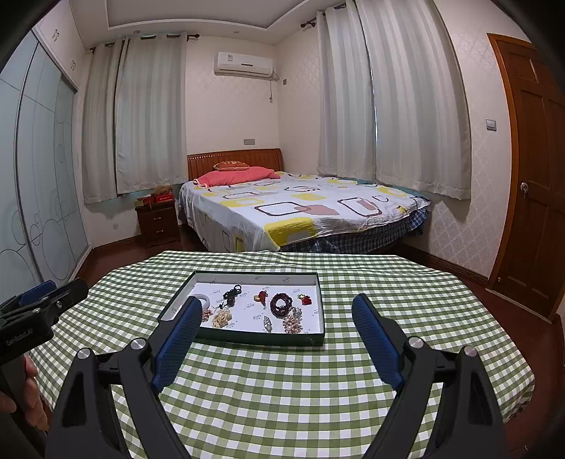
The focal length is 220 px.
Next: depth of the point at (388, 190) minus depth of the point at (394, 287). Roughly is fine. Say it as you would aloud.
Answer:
Three feet.
